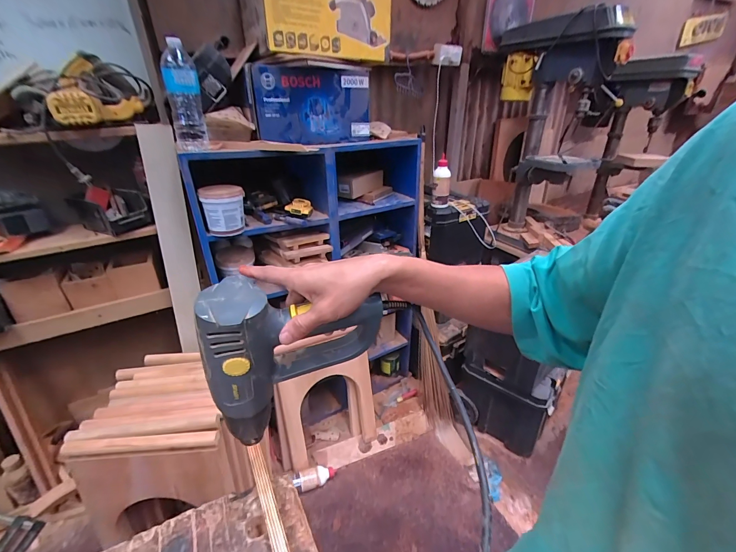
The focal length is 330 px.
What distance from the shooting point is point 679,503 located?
0.597 feet

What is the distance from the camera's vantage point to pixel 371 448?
1.435 meters

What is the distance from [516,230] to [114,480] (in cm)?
182.5

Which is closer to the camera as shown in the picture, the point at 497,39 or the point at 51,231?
the point at 51,231

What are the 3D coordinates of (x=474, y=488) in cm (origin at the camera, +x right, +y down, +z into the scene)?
(41.5, 82.9, 130.6)

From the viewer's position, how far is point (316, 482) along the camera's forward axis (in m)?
1.268

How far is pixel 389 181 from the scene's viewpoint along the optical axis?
1.401 meters

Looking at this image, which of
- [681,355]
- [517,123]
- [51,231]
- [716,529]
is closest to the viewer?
[716,529]

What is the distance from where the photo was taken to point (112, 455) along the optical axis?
0.845 meters

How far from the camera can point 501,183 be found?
6.248ft

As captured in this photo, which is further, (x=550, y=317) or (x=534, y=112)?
(x=534, y=112)

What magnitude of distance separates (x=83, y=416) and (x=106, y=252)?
0.817 meters

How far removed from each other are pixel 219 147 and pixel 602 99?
5.522 ft

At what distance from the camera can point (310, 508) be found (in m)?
1.200

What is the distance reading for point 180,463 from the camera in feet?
2.861

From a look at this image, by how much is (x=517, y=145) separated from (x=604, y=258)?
184.6 centimetres

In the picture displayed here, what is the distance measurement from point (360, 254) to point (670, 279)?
1.254 metres

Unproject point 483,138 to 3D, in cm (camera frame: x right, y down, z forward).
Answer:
(63.7, -75.7, 184.0)

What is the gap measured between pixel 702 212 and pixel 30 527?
6.088 ft

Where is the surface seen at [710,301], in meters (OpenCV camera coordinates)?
(0.193, 0.014, 0.188)

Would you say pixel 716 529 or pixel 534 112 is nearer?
pixel 716 529

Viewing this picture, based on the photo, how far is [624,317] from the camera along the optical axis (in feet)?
0.825

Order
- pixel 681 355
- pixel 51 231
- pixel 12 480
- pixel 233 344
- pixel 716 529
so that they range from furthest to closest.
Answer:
pixel 12 480 → pixel 51 231 → pixel 233 344 → pixel 681 355 → pixel 716 529
